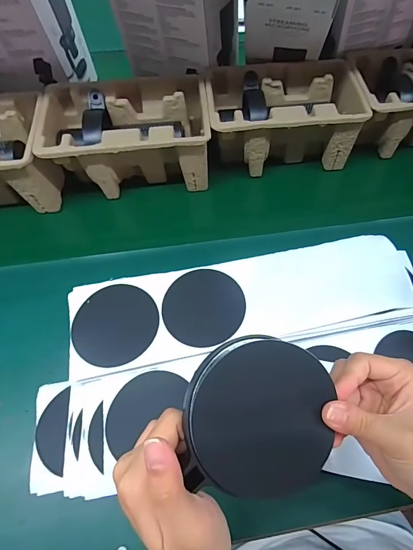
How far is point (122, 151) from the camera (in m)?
0.453
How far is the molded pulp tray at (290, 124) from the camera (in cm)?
53.4
